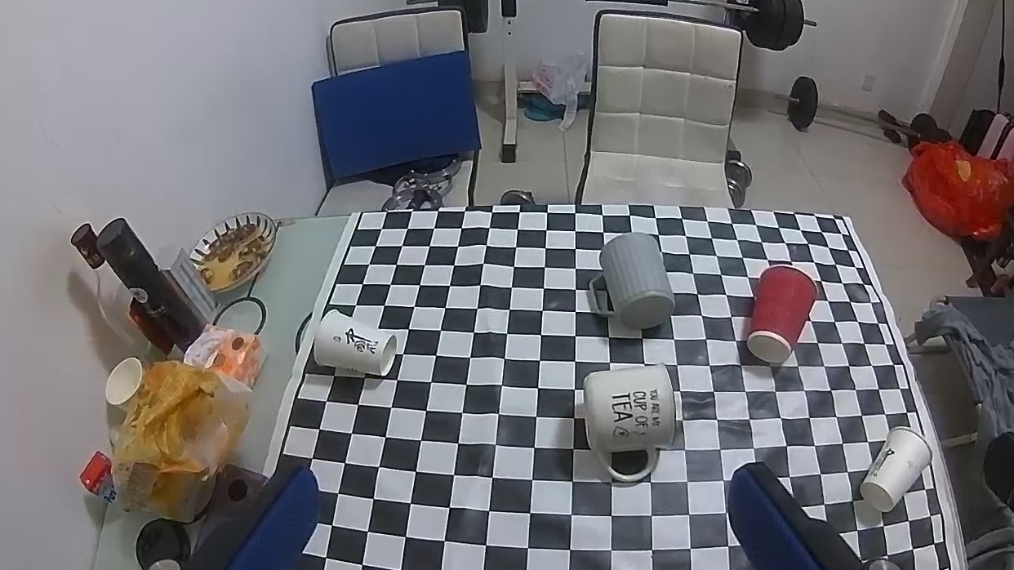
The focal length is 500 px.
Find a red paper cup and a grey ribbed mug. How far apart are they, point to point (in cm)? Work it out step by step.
Red paper cup: pixel (781, 310), depth ≈ 58.5 cm
Grey ribbed mug: pixel (635, 281), depth ≈ 61.6 cm
Gap in the image plane ≈ 19.6 cm
Depth gap = 61.6 − 58.5 = 3.1 cm
Total distance = √(gap in the image plane² + depth gap²) = √(19.6² + 3.1²) = 19.8 cm
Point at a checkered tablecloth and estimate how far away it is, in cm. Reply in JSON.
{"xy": [518, 548], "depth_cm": 49.4}
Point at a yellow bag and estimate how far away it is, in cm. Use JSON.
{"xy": [178, 427], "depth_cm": 41.7}
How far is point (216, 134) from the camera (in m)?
0.805
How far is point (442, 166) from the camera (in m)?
1.393
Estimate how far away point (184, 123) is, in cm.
69.9
